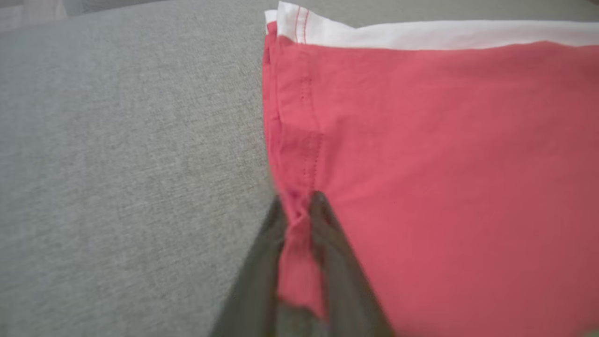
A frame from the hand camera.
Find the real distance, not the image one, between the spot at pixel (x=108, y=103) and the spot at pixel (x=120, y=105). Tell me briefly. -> Approximately 0.6 cm.
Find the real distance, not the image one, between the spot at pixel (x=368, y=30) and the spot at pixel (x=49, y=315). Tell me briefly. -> Approximately 21.5 cm.
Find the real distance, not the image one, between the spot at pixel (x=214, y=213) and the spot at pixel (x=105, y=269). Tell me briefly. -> Approximately 4.0 cm.
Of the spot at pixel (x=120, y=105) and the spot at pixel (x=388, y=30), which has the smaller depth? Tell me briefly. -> Going with the spot at pixel (x=120, y=105).
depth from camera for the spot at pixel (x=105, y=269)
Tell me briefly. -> Close to 7.6 cm.
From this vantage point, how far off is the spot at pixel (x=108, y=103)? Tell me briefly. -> 10.3 cm or so.
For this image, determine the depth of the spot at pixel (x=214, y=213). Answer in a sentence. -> I'd estimate 8.9 cm.
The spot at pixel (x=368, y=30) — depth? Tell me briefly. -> About 15.7 cm from the camera.
